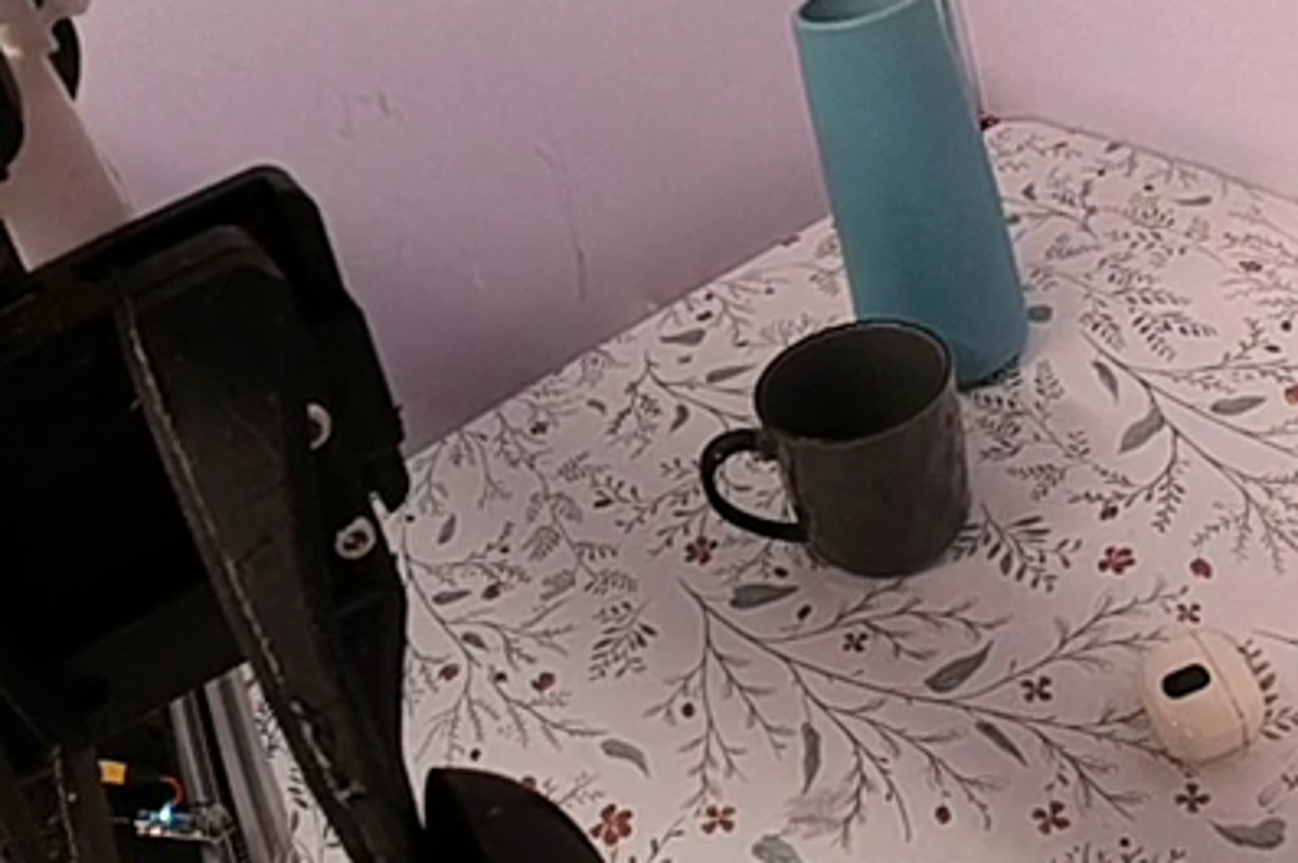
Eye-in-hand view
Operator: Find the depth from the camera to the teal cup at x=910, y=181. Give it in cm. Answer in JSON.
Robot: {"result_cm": 52.1}
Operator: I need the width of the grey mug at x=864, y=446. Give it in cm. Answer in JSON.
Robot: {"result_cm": 10.5}
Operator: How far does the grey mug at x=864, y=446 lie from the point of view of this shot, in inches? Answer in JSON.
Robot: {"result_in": 17.8}
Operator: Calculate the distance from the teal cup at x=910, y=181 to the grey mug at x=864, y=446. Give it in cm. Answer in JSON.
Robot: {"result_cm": 15.4}
